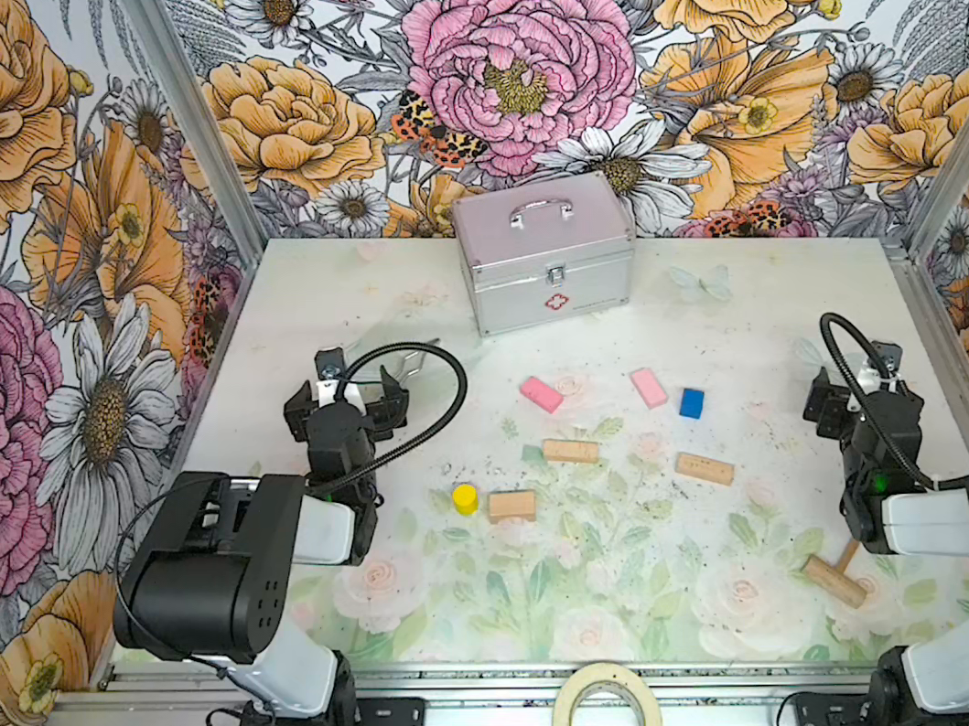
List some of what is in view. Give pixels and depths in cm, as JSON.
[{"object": "natural wood block", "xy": [719, 471], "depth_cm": 94.7}, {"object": "hot pink rectangular block", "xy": [536, 391], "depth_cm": 103.1}, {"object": "natural wood block", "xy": [555, 449], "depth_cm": 96.7}, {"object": "wooden toy mallet", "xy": [832, 579], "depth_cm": 84.3}, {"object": "short natural wood block", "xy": [517, 505], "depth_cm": 90.2}, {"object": "yellow cylinder block", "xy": [465, 499], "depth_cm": 90.5}]
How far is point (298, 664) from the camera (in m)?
0.59
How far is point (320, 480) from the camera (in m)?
0.73
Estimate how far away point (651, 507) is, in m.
0.93
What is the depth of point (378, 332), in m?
1.11
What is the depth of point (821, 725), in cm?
75.7
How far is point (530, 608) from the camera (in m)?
0.84
